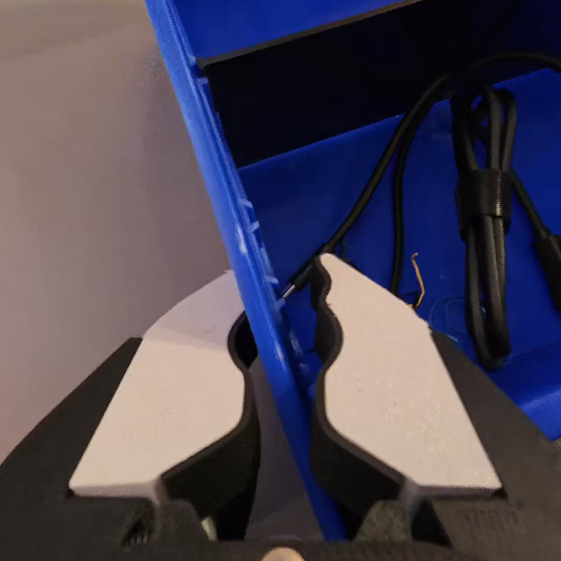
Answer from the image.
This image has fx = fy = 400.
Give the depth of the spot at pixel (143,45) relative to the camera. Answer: around 22.6 centimeters
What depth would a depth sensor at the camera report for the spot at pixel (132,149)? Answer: around 20.2 centimeters
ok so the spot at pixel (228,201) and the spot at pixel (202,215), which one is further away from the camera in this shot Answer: the spot at pixel (202,215)
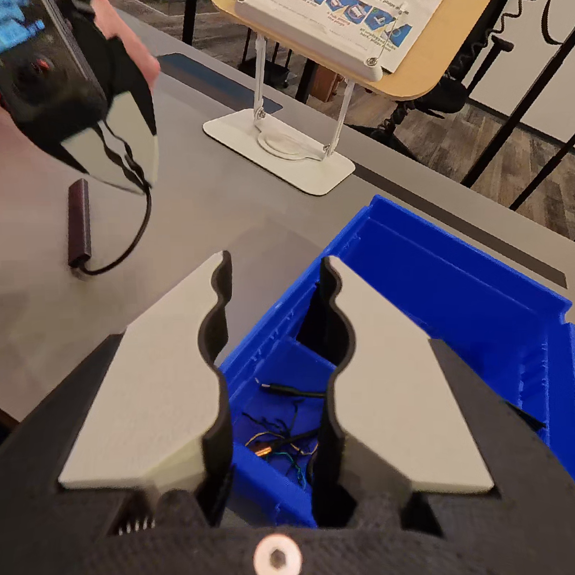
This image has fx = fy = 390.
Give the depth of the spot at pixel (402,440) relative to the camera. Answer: around 7.0 centimeters
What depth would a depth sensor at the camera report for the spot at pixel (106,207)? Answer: around 41.7 centimeters
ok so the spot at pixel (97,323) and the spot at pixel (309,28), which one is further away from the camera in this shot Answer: the spot at pixel (309,28)
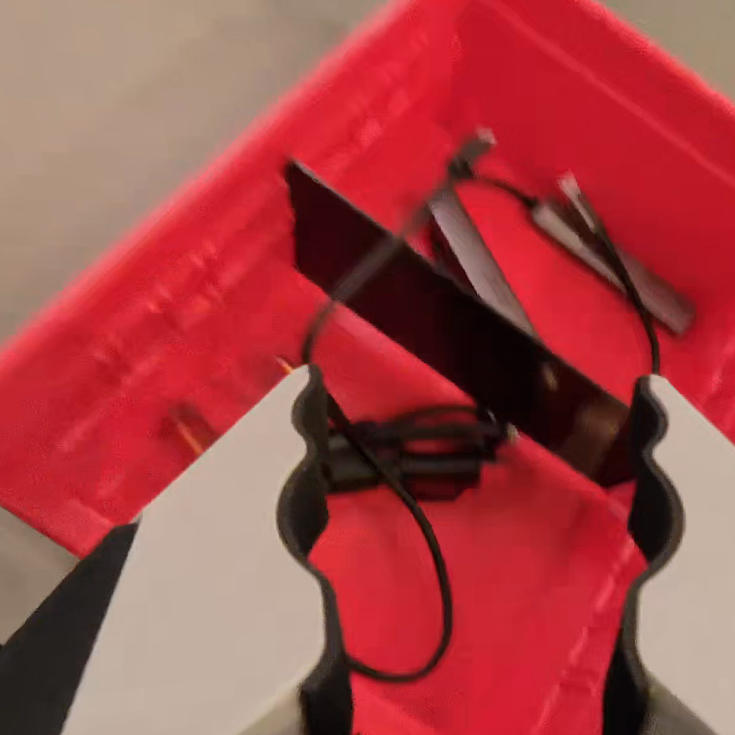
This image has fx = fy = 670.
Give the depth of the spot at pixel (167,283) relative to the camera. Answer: around 24.7 centimeters
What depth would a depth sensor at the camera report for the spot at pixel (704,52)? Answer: around 44.8 centimeters
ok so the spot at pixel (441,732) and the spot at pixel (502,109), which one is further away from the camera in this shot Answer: the spot at pixel (502,109)
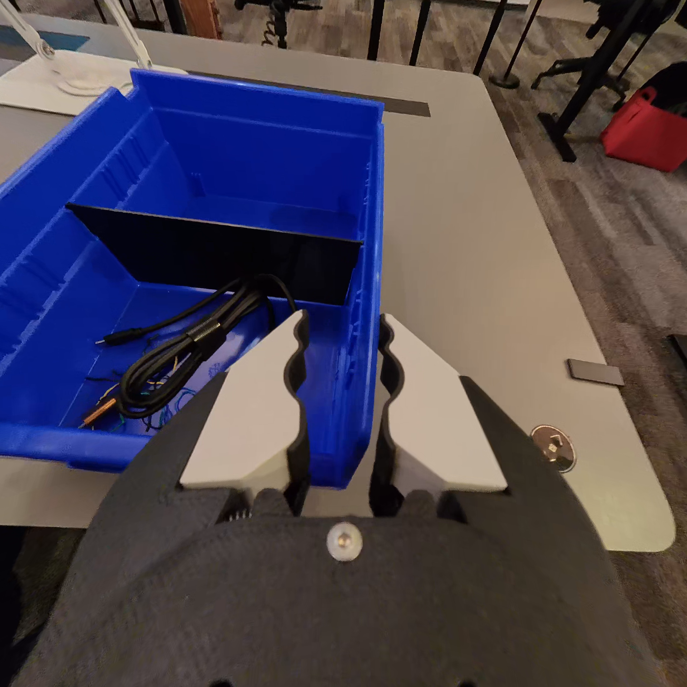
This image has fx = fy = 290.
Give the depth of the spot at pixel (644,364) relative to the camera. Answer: around 110.9 centimeters
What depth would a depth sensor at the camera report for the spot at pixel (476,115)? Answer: around 47.4 centimeters
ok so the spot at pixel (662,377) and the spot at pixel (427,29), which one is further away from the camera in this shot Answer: the spot at pixel (427,29)
